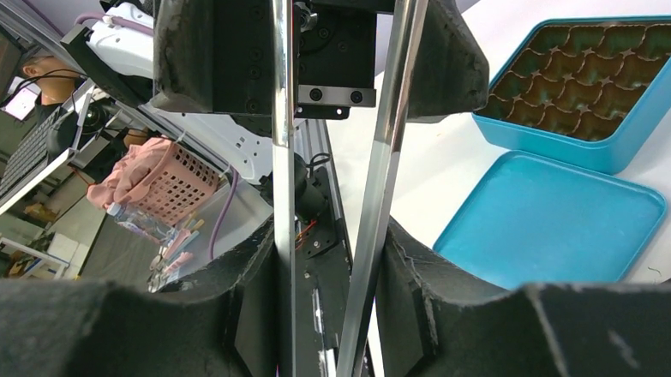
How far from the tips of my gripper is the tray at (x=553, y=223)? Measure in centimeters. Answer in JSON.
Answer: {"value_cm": 36.1}
